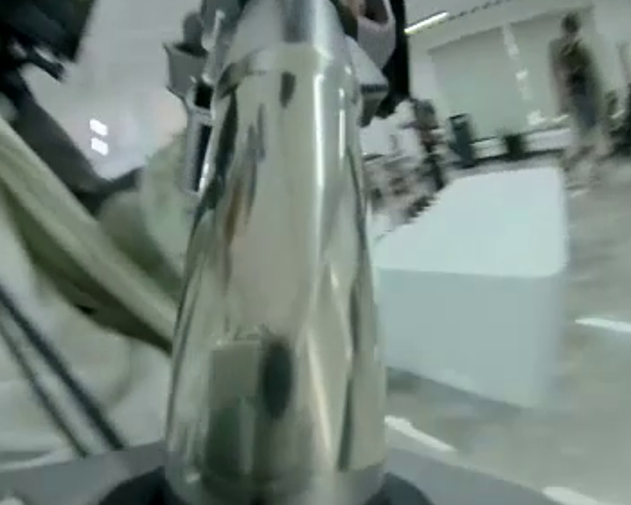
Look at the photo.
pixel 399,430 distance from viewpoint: 36 inches
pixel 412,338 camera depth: 42 inches
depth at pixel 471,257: 34 inches
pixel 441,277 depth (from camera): 34 inches
